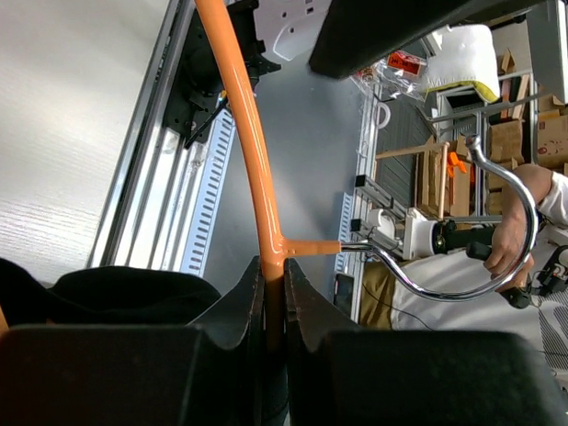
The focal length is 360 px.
Of the surface at (229, 278) and the surface at (369, 92), which sits deeper in the scene?
surface at (369, 92)
Determine the distance from the surface at (29, 50) to the surface at (386, 66). Report lengths in meters. Digits only.
0.810
The surface at (328, 171) and the surface at (29, 50): which one is nearer to the camera?
surface at (29, 50)
In this image, which is closer: the surface at (386, 66) or the surface at (408, 182)?
surface at (386, 66)
Report the depth value at the surface at (528, 117). Report lengths in meters. Digits only.
3.432
The surface at (528, 117) to the surface at (369, 92), how far? Report lengths in meters. Digits only.
3.332
